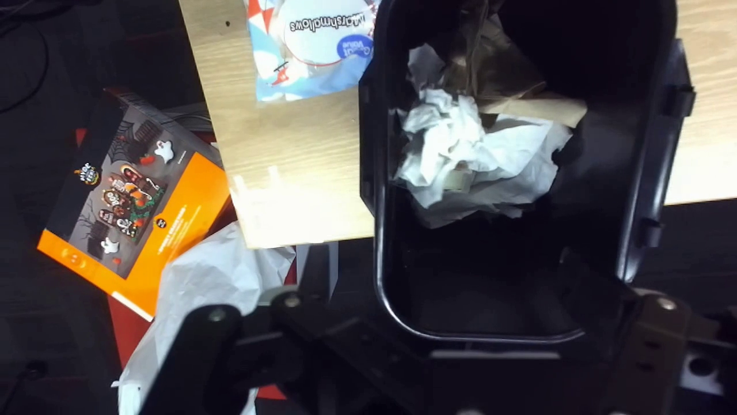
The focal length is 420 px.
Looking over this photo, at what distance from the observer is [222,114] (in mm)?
511

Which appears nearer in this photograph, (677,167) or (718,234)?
(677,167)

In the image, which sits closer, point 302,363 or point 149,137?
point 302,363

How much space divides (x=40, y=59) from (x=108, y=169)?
32.74 inches

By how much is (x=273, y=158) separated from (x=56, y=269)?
52.62 inches

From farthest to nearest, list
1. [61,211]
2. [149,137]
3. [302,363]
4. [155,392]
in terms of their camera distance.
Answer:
[61,211]
[149,137]
[302,363]
[155,392]

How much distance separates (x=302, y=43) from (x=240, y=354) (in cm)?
35.5

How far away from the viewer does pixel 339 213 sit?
0.539m

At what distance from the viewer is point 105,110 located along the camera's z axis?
2.204 feet

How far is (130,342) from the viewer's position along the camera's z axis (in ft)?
2.765

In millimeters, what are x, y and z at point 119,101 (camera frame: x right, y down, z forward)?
(-391, -170, 665)

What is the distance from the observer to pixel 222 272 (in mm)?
648

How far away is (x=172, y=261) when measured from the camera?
686 mm

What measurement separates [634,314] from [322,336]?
0.265 ft

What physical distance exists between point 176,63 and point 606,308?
4.239ft

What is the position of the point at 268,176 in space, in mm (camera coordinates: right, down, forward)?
(-125, -42, 529)

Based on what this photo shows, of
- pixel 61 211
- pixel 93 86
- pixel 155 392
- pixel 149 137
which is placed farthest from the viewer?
pixel 93 86

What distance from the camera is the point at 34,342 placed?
1.538 metres

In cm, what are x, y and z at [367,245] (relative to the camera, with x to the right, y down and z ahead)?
(-0.4, 11.3, 131.4)

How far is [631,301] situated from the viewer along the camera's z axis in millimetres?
124

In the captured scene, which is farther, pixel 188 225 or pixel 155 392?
pixel 188 225

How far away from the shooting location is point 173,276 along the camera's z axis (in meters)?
0.668

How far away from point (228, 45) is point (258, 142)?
0.114m
